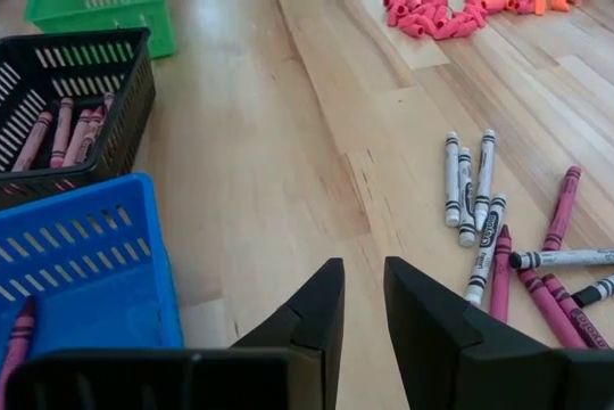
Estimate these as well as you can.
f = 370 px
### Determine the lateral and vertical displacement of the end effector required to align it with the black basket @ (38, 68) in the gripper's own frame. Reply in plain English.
24.4cm left and 5.6cm up in the end effector's frame.

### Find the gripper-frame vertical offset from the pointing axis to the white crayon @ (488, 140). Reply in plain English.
Around 0.6cm up, I think.

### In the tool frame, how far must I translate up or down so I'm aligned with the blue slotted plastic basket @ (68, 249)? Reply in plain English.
The up/down offset of the blue slotted plastic basket @ (68, 249) from the tool axis, in the gripper frame, is 3.1cm down.

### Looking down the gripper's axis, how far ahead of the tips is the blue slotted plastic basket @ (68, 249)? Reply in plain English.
Approximately 7.2cm.

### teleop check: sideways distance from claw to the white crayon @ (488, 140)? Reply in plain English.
Estimate: 10.3cm right.

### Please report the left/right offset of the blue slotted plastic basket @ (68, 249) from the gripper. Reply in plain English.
Looks like 14.6cm left.

